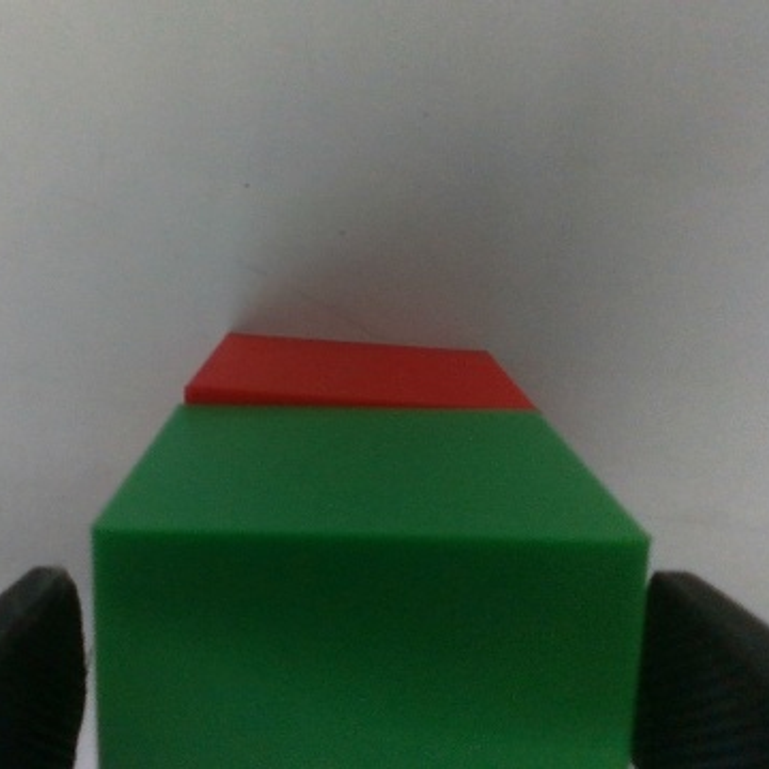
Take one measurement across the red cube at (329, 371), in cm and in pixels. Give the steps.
Physical size ≈ 5.3 cm
Opposite edges: (202, 369), (507, 375)
Apparent size = √((507 - 202)² + (375 - 369)²) = 305 px
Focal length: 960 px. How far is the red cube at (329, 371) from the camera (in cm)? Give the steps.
Depth = focal length × physical size / apparent size = 960 × 5.3 / 305 = 16.7 cm
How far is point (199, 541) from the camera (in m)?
0.101
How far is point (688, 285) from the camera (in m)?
0.180
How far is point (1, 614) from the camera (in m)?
0.102
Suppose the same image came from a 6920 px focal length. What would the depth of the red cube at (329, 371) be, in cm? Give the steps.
Depth = focal length × physical size / apparent size = 6920 × 5.3 / 305 = 120.2 cm
